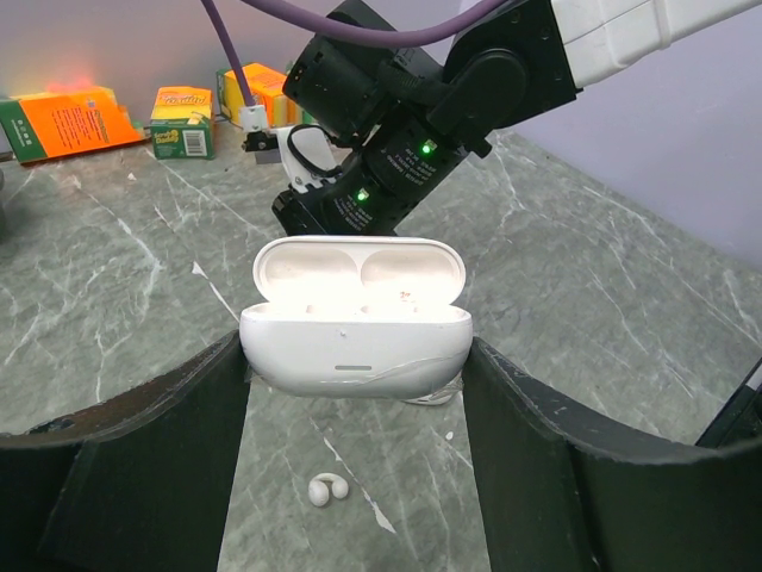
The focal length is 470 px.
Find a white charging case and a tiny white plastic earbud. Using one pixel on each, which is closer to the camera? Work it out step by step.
White charging case: at (358, 321), depth ≈ 12.5 cm
Tiny white plastic earbud: at (318, 493), depth ≈ 32.1 cm
Comparison: 12.5 < 32.1
Closer to the camera: white charging case
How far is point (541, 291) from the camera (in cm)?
52.4
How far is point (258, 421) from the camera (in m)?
0.37
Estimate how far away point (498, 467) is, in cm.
10.2
